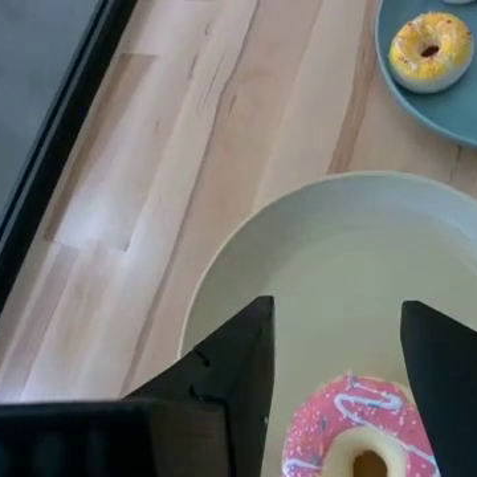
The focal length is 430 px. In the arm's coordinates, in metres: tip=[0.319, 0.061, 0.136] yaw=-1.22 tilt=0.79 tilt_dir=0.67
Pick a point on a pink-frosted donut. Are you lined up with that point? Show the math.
Pink-frosted donut: pixel (357, 431)
Spot straight below the gripper: (399, 369)
Error right in the picture ≈ -0.017 m
Error up in the picture ≈ -0.029 m
Picture right, in the arm's axes = (cos(yaw), sin(yaw)) = (cos(-1.22), sin(-1.22)) = (0.344, -0.939)
Picture up, in the arm's axes = (-sin(yaw), cos(yaw)) = (0.939, 0.344)
Move = error right × picture right + error up × picture up = -0.017 × (0.344, -0.939) + (-0.029) × (0.939, 0.344) = (-0.033, 0.006) m
New position = tip + move = (0.319, 0.061) + (-0.033, 0.006) = (0.286, 0.067) m
Distance to move = √((-0.033)² + 0.006²) = 0.034 m
Lined up (within 0.02 m)? 0.034 ≥ 0.02, so no
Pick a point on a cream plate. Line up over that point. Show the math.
Cream plate: pixel (314, 252)
Spot straight below the gripper: (399, 369)
Error right in the picture ≈ -0.042 m
Error up in the picture ≈ 0.066 m
Picture right, in the arm's axes = (cos(yaw), sin(yaw)) = (cos(-1.22), sin(-1.22)) = (0.344, -0.939)
Picture up, in the arm's axes = (-sin(yaw), cos(yaw)) = (0.939, 0.344)
Move = error right × picture right + error up × picture up = -0.042 × (0.344, -0.939) + 0.066 × (0.939, 0.344) = (0.048, 0.062) m
New position = tip + move = (0.319, 0.061) + (0.048, 0.062) = (0.367, 0.123) m
Distance to move = √(0.048² + 0.062²) = 0.078 m
Lined up already (within 0.02 m)? 0.078 ≥ 0.02, so no
